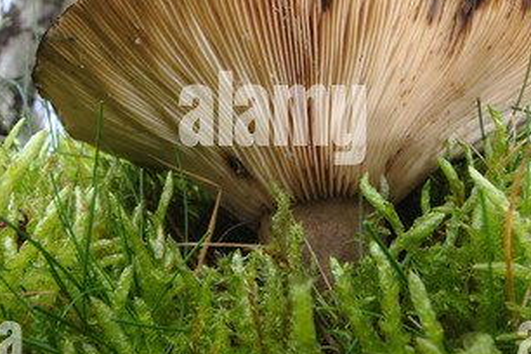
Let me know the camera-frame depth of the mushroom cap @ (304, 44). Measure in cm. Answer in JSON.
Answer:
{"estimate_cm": 13.4}
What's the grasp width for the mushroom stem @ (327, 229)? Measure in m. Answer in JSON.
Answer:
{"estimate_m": 0.025}
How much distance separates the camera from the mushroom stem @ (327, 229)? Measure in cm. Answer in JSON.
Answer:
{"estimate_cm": 14.7}
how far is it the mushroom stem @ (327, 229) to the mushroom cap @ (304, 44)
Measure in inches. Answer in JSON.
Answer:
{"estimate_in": 1.9}
